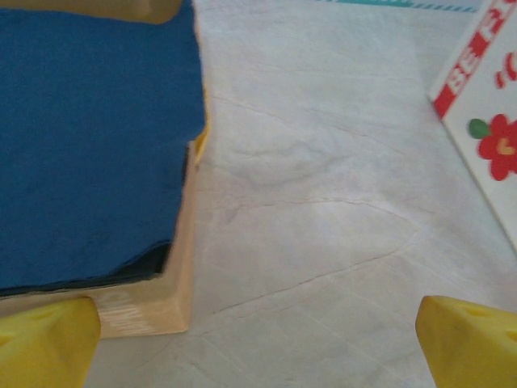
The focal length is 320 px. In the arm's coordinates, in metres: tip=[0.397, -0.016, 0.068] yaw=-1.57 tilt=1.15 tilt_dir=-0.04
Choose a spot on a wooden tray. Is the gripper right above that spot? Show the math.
Wooden tray: at (174, 275)
Going straight down, the gripper lands at: (245, 356)
Gap right in the picture: about -0.025 m
Gap up in the picture: about 0.011 m
Picture right, in the arm's axes = (cos(yaw), sin(yaw)) = (cos(-1.57), sin(-1.57)) = (0.001, -1.000)
Picture up, in the arm's axes = (-sin(yaw), cos(yaw)) = (1.000, 0.001)
Move = gap right * picture right + gap up * picture up = -0.025 * (0.001, -1.000) + 0.011 * (1.000, 0.001) = (0.011, 0.025) m
Target = tip + move = (0.397, -0.016) + (0.011, 0.025) = (0.408, 0.009) m
Length of the move = sqrt(0.011^2 + 0.025^2) = 0.027 m
Lined up (within 0.02 m)? 0.027 >= 0.02, so no
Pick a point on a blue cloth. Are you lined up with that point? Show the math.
Blue cloth: at (89, 130)
Going straight down, the gripper lands at: (245, 356)
Gap right in the picture: about -0.076 m
Gap up in the picture: about 0.084 m
Picture right, in the arm's axes = (cos(yaw), sin(yaw)) = (cos(-1.57), sin(-1.57)) = (0.001, -1.000)
Picture up, in the arm's axes = (-sin(yaw), cos(yaw)) = (1.000, 0.001)
Move = gap right * picture right + gap up * picture up = -0.076 * (0.001, -1.000) + 0.084 * (1.000, 0.001) = (0.084, 0.076) m
Target = tip + move = (0.397, -0.016) + (0.084, 0.076) = (0.481, 0.060) m
Length of the move = sqrt(0.084^2 + 0.076^2) = 0.113 m
Lined up (within 0.02 m)? 0.113 >= 0.02, so no
